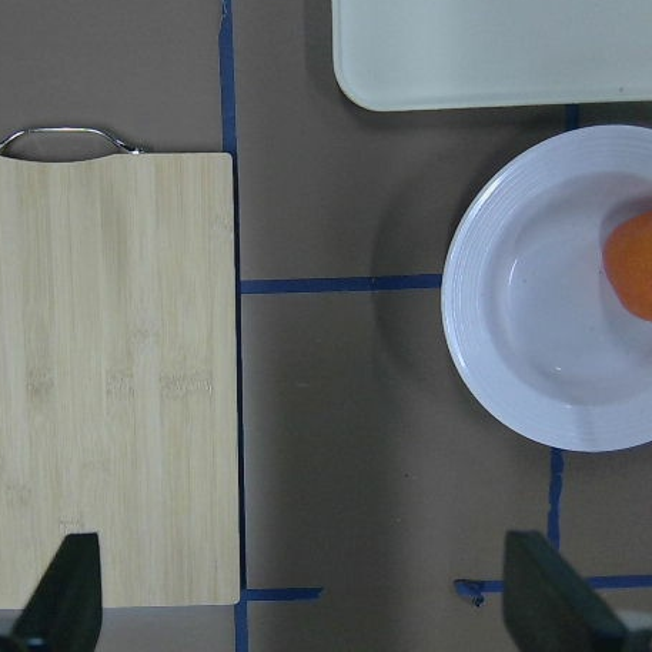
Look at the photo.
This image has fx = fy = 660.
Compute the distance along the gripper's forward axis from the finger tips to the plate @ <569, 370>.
31.9 centimeters along the approach axis.
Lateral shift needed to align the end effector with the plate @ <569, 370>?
Around 22.0 centimeters right.
